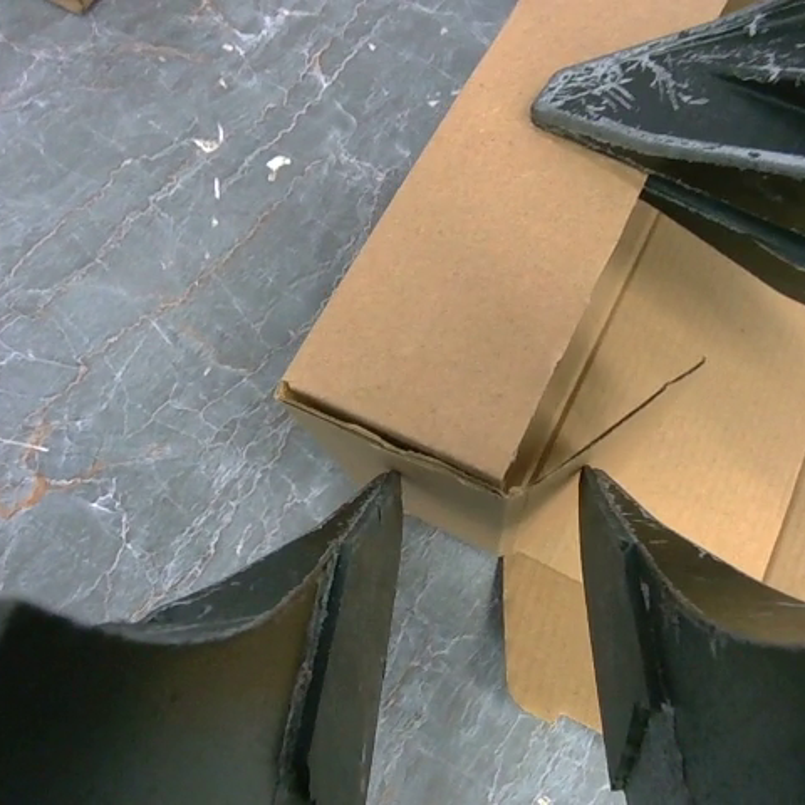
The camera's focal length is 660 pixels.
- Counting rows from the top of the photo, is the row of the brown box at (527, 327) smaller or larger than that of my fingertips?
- smaller
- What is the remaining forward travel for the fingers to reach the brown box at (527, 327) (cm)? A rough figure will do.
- roughly 1 cm
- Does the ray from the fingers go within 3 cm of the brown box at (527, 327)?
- nope
